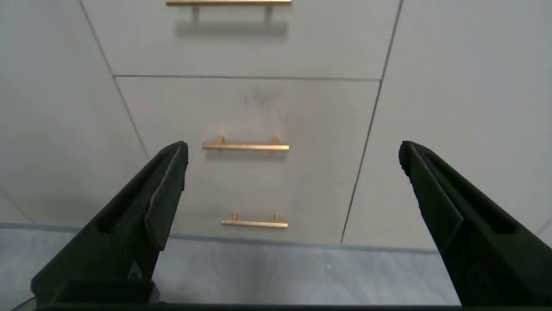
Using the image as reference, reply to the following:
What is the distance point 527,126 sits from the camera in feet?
1.50

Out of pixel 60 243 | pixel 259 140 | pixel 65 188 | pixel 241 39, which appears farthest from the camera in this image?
pixel 60 243

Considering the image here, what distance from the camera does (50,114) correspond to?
49.6 cm

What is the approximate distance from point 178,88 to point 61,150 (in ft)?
1.05

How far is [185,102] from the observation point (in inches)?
17.98

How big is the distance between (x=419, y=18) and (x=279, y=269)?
0.67 metres

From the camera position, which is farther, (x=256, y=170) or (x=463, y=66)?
(x=256, y=170)

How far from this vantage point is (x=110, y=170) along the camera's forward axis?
0.60 meters

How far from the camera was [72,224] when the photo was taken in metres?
0.80

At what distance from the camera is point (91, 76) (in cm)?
43.3

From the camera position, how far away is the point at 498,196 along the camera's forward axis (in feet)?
1.92

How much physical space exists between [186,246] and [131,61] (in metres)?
0.60

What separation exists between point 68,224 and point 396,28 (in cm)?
93.7

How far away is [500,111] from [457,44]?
155mm

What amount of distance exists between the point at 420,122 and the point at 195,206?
1.661 ft

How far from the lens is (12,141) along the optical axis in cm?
55.8

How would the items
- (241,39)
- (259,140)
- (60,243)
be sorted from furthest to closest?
(60,243) > (259,140) > (241,39)

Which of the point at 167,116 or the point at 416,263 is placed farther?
the point at 416,263

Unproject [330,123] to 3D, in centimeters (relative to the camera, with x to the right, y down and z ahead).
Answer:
(9.5, -5.4, 47.0)

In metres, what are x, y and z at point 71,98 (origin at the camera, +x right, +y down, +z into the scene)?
(-0.336, -0.094, 0.466)

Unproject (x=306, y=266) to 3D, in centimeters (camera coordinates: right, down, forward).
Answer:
(9.2, 30.5, 77.4)

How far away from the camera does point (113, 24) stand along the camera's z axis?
14.77 inches

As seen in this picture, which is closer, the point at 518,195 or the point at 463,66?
the point at 463,66
